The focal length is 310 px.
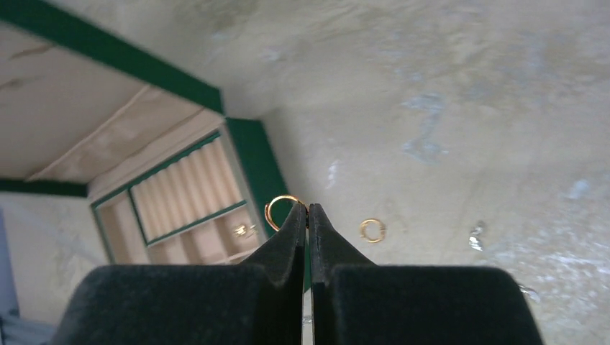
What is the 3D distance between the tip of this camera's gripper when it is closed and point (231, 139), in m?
0.148

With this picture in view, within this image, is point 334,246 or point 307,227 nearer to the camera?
point 334,246

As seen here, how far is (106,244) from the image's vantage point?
36.0 centimetres

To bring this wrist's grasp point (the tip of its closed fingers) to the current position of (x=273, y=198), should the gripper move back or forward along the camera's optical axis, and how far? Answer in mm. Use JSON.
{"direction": "forward", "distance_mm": 142}

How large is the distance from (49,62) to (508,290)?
0.866 ft

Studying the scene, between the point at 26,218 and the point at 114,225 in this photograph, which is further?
the point at 26,218

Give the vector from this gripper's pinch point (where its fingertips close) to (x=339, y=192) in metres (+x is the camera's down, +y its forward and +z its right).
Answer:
(-0.001, 0.148, 0.029)

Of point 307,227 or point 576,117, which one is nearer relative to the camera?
point 307,227

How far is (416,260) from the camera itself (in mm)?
274

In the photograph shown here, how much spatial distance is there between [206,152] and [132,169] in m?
0.100

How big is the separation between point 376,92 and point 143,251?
12.28 inches

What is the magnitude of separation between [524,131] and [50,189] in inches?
17.98

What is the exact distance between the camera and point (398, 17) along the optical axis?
260 mm

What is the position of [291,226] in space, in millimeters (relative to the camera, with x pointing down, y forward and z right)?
(17, 110, -7)

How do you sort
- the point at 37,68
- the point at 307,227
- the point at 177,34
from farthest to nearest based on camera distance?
1. the point at 177,34
2. the point at 37,68
3. the point at 307,227

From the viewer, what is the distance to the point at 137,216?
33.7cm

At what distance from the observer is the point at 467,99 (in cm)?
24.5

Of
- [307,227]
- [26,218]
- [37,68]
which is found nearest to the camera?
[307,227]

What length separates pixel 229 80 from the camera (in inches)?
13.31

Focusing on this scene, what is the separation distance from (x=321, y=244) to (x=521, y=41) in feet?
0.771

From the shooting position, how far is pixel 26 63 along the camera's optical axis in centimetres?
19.4

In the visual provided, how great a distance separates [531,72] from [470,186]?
0.308 feet

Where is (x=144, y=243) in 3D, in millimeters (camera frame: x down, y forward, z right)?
(71, 334, -179)

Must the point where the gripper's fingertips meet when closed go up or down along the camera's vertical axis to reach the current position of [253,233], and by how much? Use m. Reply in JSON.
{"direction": "down", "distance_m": 0.037}

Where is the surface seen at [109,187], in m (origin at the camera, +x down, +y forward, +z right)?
(0.011, 0.346, -0.225)

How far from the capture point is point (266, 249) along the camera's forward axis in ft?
0.293

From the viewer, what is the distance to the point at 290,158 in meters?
0.315
